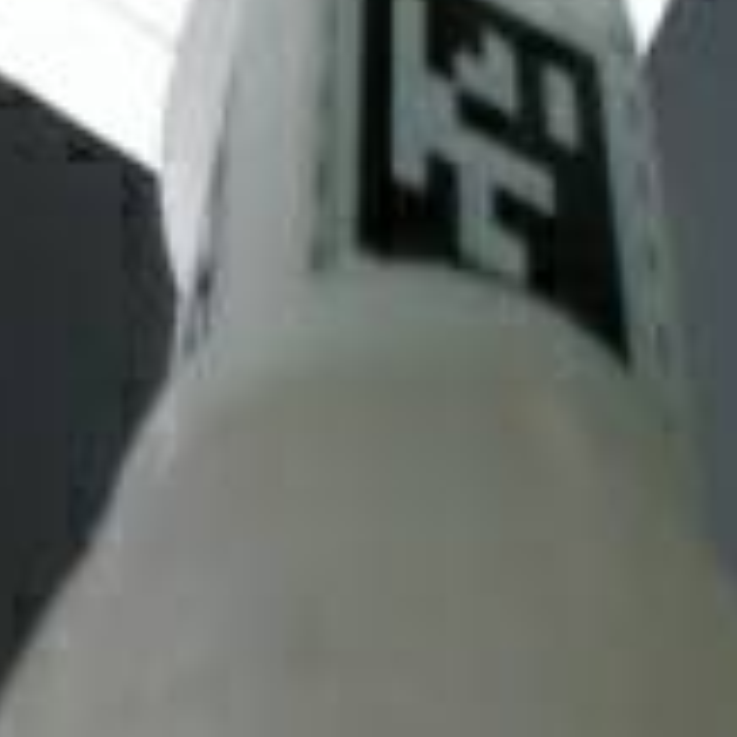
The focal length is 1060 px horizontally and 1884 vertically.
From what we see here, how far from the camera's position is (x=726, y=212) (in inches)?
9.46

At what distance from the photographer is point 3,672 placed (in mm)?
290

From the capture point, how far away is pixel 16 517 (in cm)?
26.8

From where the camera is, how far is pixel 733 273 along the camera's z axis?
247 mm

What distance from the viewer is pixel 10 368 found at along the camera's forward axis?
0.818 feet

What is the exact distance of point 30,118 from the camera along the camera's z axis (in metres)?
0.224
